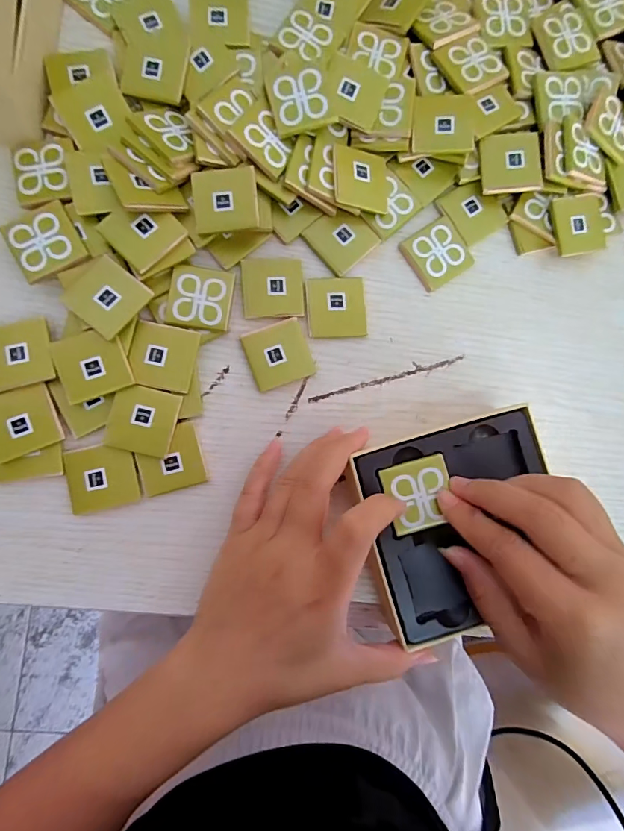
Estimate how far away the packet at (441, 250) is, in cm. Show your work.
Edges: (418, 230), (452, 280)
Actual size ≈ 3.8 cm
Size in pixels = √((452 − 418)² + (280 − 230)²) = 60 px
Focal length ≈ 420 px
Depth = focal length × actual size ÷ size in pixels = 420 × 3.8 ÷ 60 = 26.6 cm
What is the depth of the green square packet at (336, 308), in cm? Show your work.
Edges: (306, 308), (366, 308)
Actual size ≈ 3.7 cm
Size in pixels = 366 − 306 = 60 px
Depth = focal length × actual size ÷ size in pixels = 420 × 3.7 ÷ 60 = 25.9 cm
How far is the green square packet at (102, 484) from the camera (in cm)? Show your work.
Edges: (67, 485), (136, 471)
Actual size ≈ 4.0 cm
Size in pixels = √((136 − 67)² + (485 − 471)²) = 70 px
Depth = focal length × actual size ÷ size in pixels = 420 × 4.0 ÷ 70 = 24.0 cm
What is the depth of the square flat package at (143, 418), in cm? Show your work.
Edges: (109, 412), (175, 429)
Actual size ≈ 3.8 cm
Size in pixels = √((175 − 109)² + (429 − 412)²) = 68 px
Depth = focal length × actual size ÷ size in pixels = 420 × 3.8 ÷ 68 = 23.5 cm
